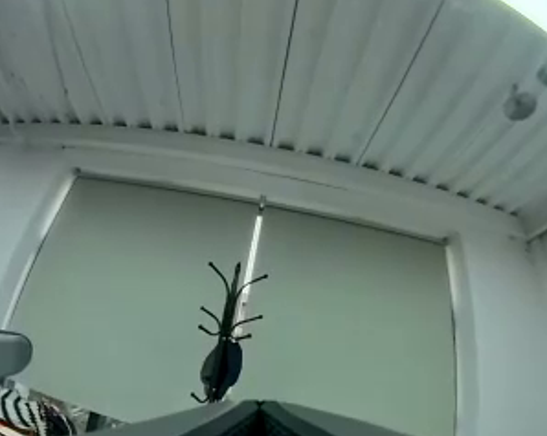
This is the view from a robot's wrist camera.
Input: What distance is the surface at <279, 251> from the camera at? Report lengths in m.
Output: 2.1 m
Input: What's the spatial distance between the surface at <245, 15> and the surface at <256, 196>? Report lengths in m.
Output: 1.3 m
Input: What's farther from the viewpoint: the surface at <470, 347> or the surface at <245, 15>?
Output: The surface at <470, 347>
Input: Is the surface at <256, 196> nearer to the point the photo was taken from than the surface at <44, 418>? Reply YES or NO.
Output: NO
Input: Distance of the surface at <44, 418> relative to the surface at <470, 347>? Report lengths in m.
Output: 2.8 m
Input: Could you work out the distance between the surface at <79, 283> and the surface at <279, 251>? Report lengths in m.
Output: 1.5 m
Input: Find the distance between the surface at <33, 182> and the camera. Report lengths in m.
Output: 1.9 m
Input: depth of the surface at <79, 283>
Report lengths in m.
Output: 1.7 m
